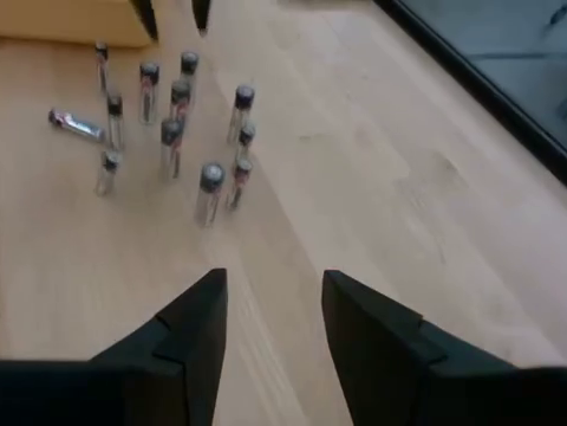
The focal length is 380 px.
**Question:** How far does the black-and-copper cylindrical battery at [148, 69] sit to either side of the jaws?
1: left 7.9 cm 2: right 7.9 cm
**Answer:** 1

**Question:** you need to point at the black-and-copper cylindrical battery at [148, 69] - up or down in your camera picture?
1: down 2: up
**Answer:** 2

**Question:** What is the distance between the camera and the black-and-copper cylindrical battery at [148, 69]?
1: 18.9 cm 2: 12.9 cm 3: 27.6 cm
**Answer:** 3

